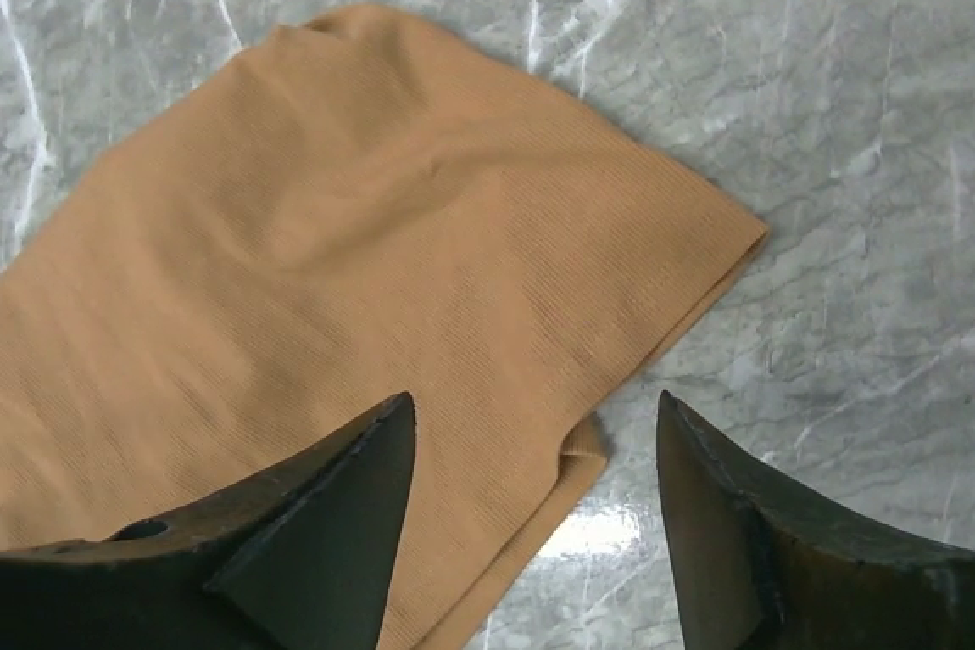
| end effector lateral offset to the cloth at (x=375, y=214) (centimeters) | left 6.5 |
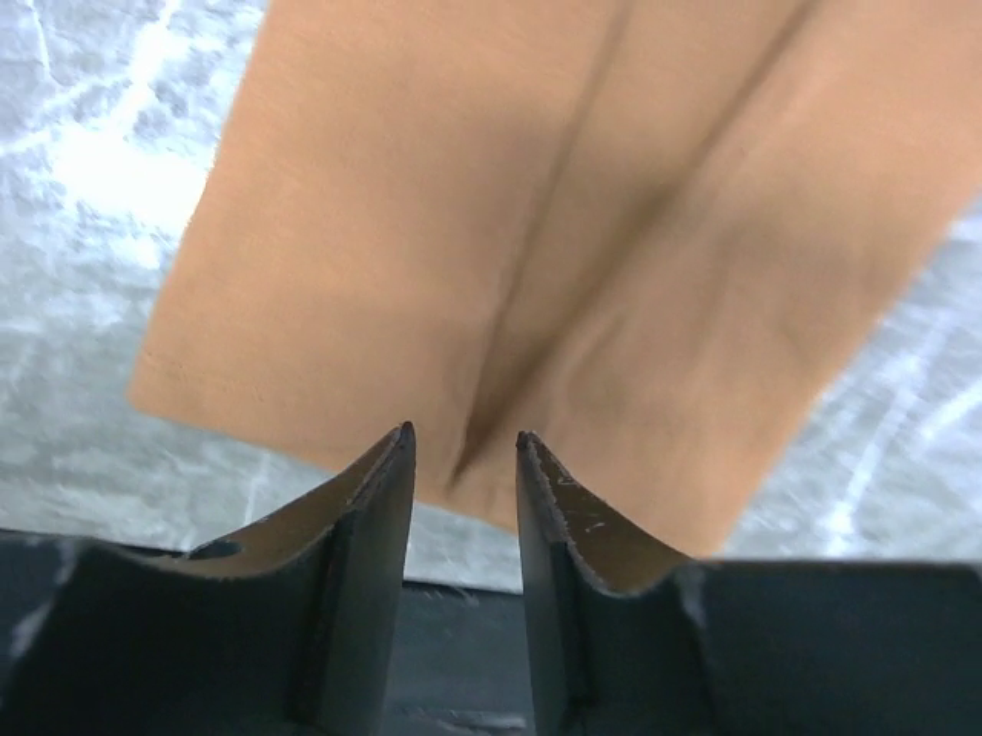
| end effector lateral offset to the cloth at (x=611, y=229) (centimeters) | right 4.1 |
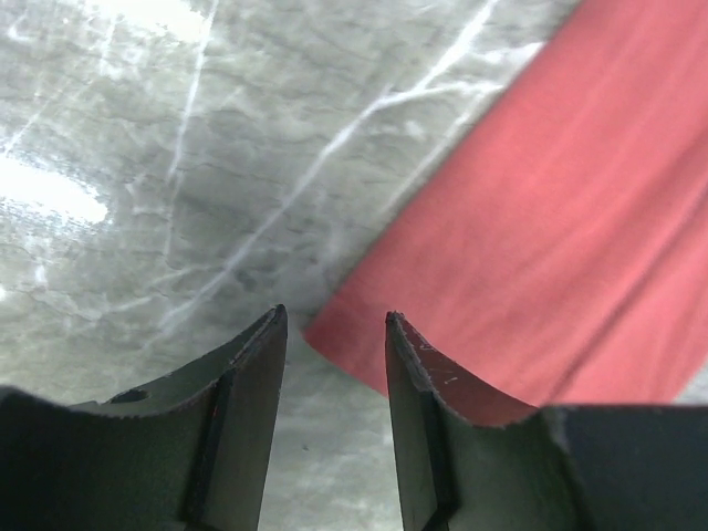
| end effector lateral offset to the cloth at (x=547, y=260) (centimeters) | right 9.2 |
